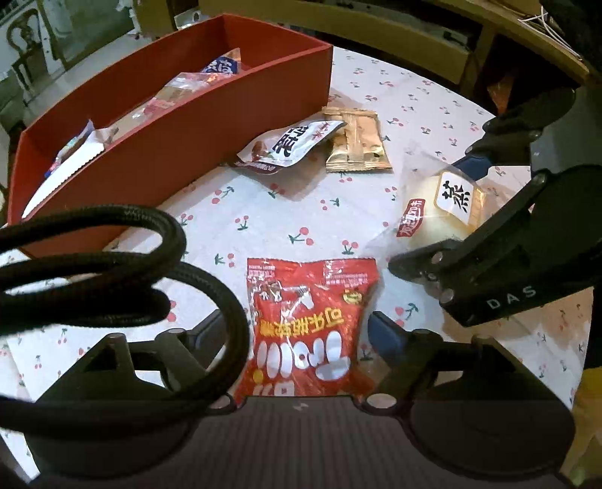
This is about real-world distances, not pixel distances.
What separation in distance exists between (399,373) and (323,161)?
0.587 ft

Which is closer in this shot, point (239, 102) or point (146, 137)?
point (146, 137)

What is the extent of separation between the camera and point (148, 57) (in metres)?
0.229

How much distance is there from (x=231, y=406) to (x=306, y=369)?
7.9 centimetres

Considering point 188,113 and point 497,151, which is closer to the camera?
point 497,151

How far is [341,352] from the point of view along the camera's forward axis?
136mm

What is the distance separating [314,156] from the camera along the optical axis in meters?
0.216

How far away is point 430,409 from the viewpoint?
0.051 meters

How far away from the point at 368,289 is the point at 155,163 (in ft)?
0.528

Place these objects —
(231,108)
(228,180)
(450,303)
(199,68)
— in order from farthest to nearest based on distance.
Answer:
(199,68) > (228,180) > (231,108) > (450,303)

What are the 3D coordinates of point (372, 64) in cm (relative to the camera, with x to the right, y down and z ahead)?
(9.4, -24.5, 29.9)

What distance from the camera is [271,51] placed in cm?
25.0

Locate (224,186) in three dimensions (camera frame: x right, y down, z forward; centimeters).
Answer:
(-5.7, -5.0, 20.3)

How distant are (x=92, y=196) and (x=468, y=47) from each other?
47.7 centimetres

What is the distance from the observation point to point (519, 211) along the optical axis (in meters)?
0.078

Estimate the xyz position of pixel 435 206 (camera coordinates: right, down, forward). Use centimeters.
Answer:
(7.5, -2.5, 14.2)

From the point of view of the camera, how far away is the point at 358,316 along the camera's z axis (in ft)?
0.472

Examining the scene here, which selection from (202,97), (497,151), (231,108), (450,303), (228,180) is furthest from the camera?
(228,180)

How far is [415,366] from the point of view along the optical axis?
0.072m

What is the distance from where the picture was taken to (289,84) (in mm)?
197

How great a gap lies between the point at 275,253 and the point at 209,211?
2.35 inches

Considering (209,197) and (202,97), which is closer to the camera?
(202,97)

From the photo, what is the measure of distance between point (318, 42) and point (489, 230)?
0.214 meters
